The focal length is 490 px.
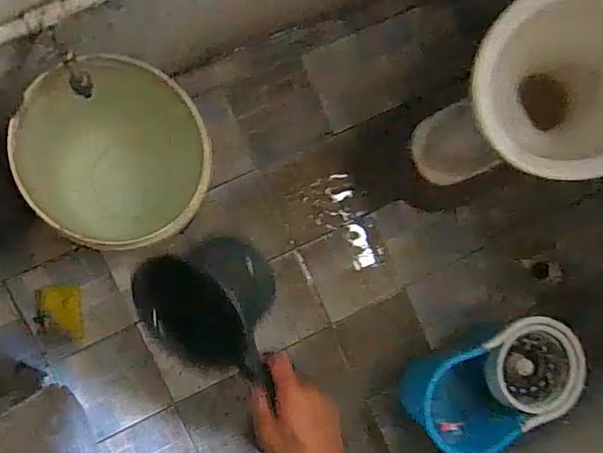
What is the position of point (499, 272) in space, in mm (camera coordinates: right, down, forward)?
(494, 118, 1243)

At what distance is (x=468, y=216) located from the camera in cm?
129.2

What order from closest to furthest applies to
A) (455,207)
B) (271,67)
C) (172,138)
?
(172,138) < (271,67) < (455,207)

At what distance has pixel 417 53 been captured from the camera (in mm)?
1310

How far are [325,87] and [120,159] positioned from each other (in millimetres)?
554

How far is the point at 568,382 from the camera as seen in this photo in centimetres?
106.3

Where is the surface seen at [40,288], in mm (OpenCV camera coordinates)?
(-562, 134, 1033)

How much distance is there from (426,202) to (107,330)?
846 millimetres

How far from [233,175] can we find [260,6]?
0.372 m

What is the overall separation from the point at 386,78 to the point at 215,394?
35.35 inches

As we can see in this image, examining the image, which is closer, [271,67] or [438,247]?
[271,67]

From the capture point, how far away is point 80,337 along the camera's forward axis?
1.031m

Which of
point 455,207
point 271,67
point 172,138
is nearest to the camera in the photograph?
point 172,138

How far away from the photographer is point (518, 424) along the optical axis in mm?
1015

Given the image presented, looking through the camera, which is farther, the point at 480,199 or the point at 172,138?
the point at 480,199

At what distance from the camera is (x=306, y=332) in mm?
1155

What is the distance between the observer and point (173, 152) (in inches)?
40.40

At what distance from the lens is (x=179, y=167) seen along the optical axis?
1039 millimetres

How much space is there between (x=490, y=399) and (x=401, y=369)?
9.04 inches

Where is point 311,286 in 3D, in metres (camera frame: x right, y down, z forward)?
(0.022, 0.146, 1.169)

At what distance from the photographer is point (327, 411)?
0.507m

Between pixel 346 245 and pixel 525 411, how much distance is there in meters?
0.539

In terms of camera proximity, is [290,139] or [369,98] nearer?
[290,139]
